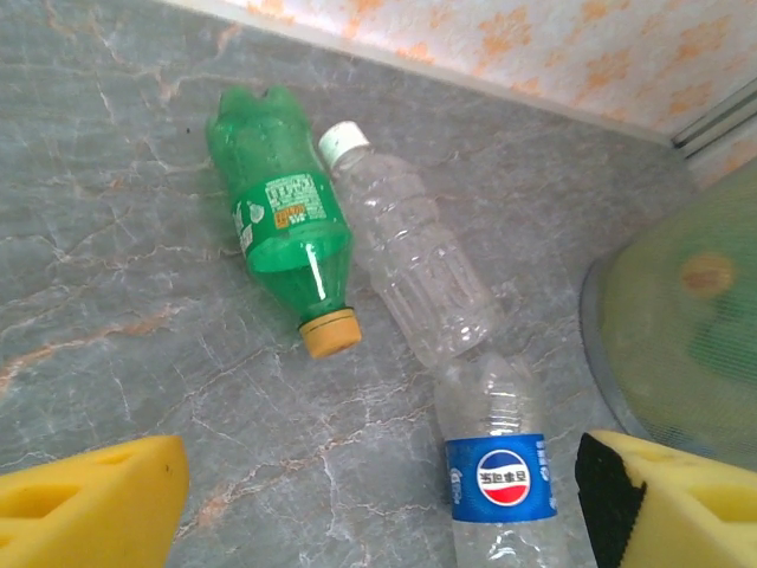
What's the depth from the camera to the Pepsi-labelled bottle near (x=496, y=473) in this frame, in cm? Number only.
23.7

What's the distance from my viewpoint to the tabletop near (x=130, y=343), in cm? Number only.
23.9

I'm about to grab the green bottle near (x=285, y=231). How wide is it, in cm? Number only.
5.6

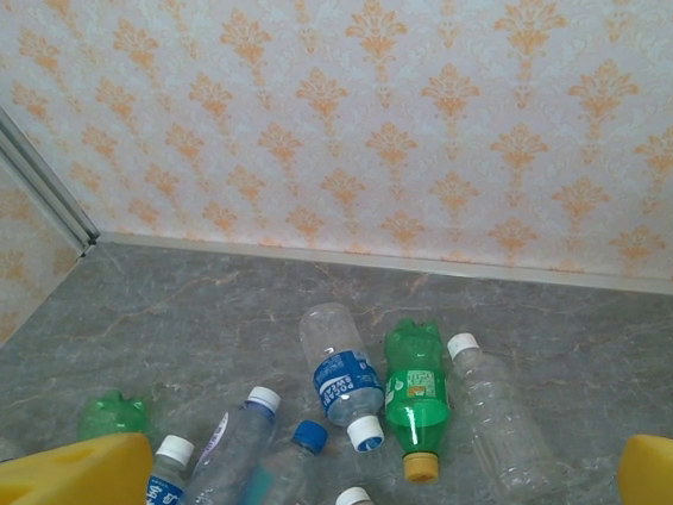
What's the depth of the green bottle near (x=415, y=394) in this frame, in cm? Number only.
42.9

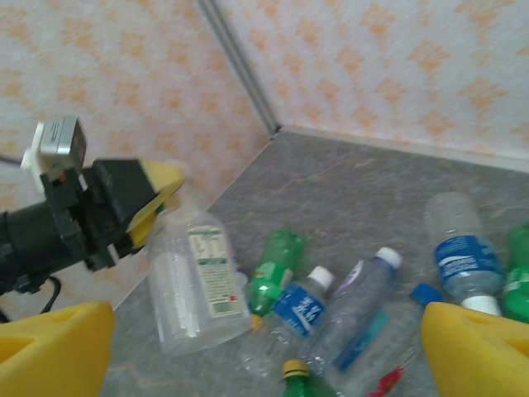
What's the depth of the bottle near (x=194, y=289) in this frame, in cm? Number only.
23.6

